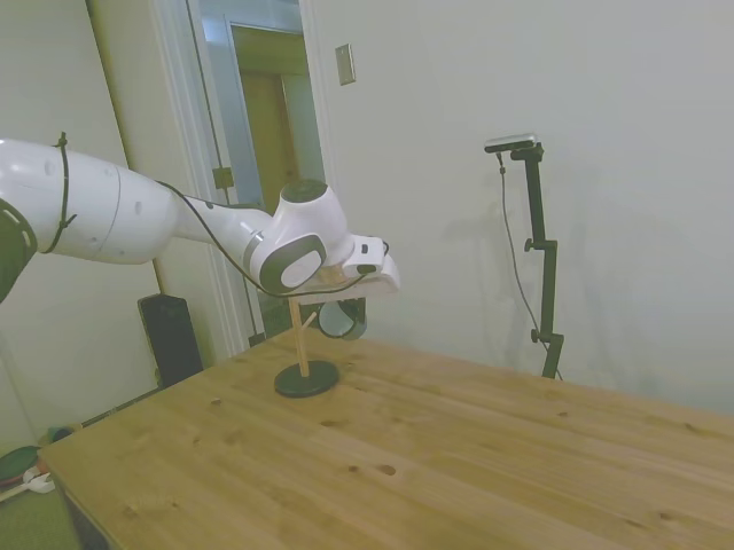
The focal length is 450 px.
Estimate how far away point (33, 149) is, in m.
0.43
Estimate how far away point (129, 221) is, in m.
0.47
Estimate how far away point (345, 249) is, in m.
0.73
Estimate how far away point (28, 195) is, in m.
0.41
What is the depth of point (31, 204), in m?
0.41
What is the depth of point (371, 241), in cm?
77.5
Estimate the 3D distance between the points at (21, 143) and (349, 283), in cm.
50.1
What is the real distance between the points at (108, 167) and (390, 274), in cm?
44.7
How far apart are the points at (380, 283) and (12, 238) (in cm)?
53.6
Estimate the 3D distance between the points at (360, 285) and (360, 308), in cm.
7.8
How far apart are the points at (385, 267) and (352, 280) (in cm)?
7.0
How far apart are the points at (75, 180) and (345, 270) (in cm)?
40.5
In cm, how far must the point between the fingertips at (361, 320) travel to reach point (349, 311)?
5.1
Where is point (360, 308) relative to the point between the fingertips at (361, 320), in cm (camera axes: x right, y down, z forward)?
-0.2, -2.7, -4.6
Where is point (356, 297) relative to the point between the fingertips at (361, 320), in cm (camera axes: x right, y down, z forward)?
-1.0, -5.0, -7.2
